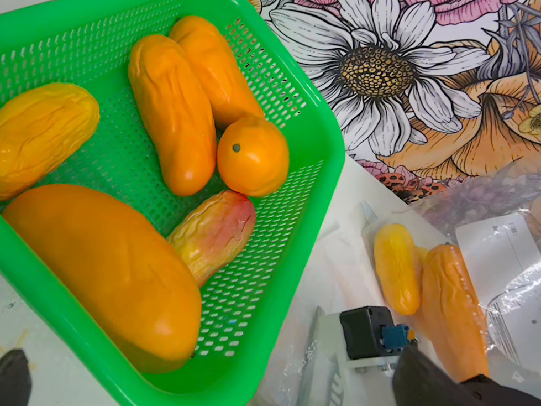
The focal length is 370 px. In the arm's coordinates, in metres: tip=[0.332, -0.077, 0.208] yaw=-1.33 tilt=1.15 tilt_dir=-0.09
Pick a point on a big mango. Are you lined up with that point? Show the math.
Big mango: pixel (93, 239)
Going straight down, the gripper lands at: (27, 401)
Error right in the picture ≈ 0.006 m
Error up in the picture ≈ 0.082 m
Picture right, in the arm's axes = (cos(yaw), sin(yaw)) = (cos(-1.33), sin(-1.33)) = (0.238, -0.971)
Picture up, in the arm's axes = (-sin(yaw), cos(yaw)) = (0.971, 0.238)
Move = error right × picture right + error up × picture up = 0.006 × (0.238, -0.971) + 0.082 × (0.971, 0.238) = (0.081, 0.014) m
Goal = tip + move = (0.332, -0.077) + (0.081, 0.014) = (0.413, -0.063) m
Distance to move = √(0.081² + 0.014²) = 0.082 m
Lined up (within 0.02 m)? 0.082 ≥ 0.02, so no
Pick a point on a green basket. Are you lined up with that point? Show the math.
Green basket: pixel (68, 39)
Going straight down, the gripper lands at: (27, 401)
Error right in the picture ≈ -0.042 m, ignoring height (the point only appears right of the landing spot because of the viewpoint)
Error up in the picture ≈ 0.217 m
Picture right, in the arm's axes = (cos(yaw), sin(yaw)) = (cos(-1.33), sin(-1.33)) = (0.238, -0.971)
Picture up, in the arm's axes = (-sin(yaw), cos(yaw)) = (0.971, 0.238)
Move = error right × picture right + error up × picture up = -0.042 × (0.238, -0.971) + 0.217 × (0.971, 0.238) = (0.201, 0.092) m
Goal = tip + move = (0.332, -0.077) + (0.201, 0.092) = (0.533, 0.015) m
Distance to move = √(0.201² + 0.092²) = 0.221 m
Lined up (within 0.02 m)? 0.221 ≥ 0.02, so no
